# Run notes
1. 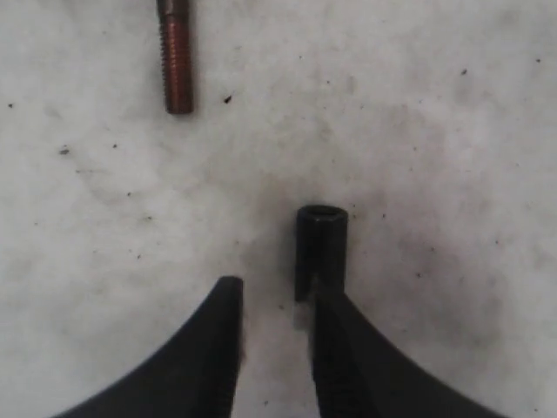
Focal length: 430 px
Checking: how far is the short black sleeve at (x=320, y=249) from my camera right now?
approximately 5.7 inches

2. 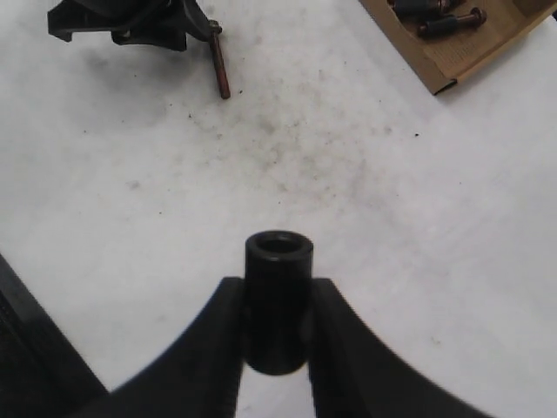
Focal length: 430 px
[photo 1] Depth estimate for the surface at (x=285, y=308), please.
approximately 6.4 inches

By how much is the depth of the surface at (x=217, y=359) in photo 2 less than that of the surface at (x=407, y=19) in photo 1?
2.8 inches

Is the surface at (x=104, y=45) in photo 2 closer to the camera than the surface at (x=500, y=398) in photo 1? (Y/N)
N

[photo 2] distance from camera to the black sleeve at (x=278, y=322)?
approximately 4.3 inches

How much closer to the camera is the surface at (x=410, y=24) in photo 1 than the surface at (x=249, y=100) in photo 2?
10.7 inches

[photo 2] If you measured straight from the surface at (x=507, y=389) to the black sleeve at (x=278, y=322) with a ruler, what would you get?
approximately 16.0 inches

